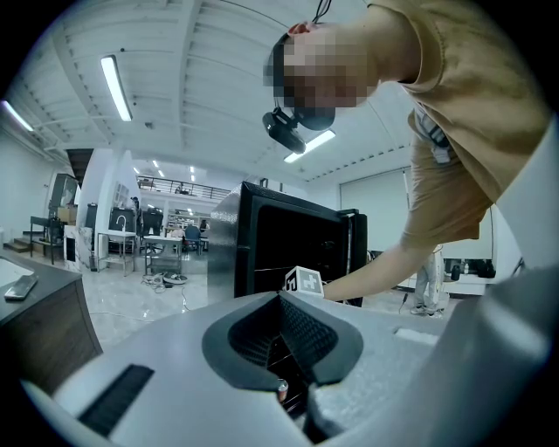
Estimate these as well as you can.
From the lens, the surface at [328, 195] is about 146.9 in away.
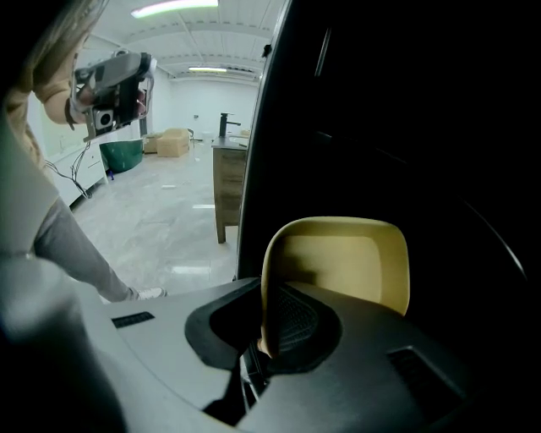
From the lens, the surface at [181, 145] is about 101.7 in away.
